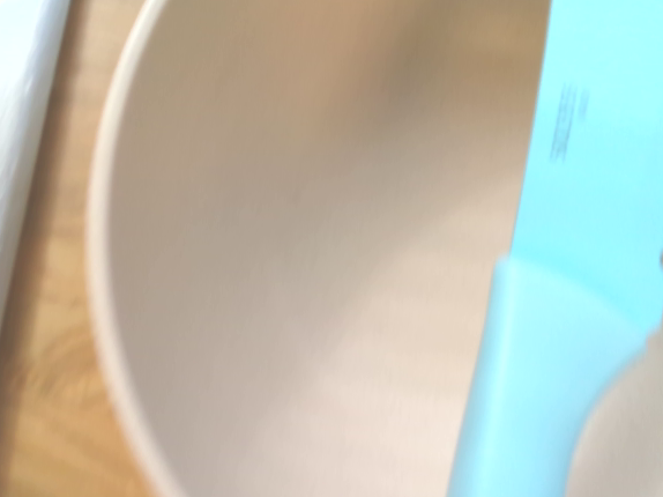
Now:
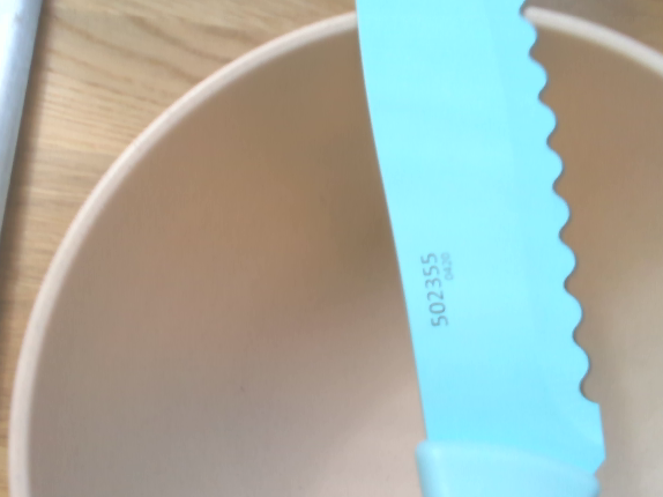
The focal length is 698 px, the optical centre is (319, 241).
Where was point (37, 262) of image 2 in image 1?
[93, 66]
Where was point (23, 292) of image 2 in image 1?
[79, 95]
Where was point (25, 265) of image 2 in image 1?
[81, 67]
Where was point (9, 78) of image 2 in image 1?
out of view
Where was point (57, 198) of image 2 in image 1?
[113, 1]
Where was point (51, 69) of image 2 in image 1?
out of view
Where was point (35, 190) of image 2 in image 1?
out of view
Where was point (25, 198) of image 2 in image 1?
out of view
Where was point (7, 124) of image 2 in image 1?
out of view
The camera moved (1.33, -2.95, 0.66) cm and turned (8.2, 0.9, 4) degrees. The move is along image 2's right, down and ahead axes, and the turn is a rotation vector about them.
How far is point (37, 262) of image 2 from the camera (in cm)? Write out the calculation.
Same point in image 1: (93, 66)
Lens distortion: small
With the camera's turn undone = (93, 66) rotated by (-8.2, -0.9, -4) degrees = (78, 185)
Disparity in y = 185 - 262 = -77 px
Pixels from centre = 185 - 241 = -56 px
Depth = (focal length · move down - pixels from centre · move ahead) / disparity = (698 · (-2.95) - (-56) · 0.66) / (-77) = (-2059.1 - (-36.96)) / (-77) = -2022.14 / (-77) = 26.3 cm
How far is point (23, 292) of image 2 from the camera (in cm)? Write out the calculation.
Same point in image 1: (79, 95)
Lens distortion: small
With the camera's turn undone = (79, 95) rotated by (-8.2, -0.9, -4) degrees = (65, 213)
Disparity in y = 213 - 292 = -79 px
Pixels from centre = 213 - 241 = -28 px
Depth = (focal length · move down - pixels from centre · move ahead) / disparity = (698 · (-2.95) - (-28) · 0.66) / (-79) = (-2059.1 - (-18.48)) / (-79) = -2040.62 / (-79) = 25.8 cm
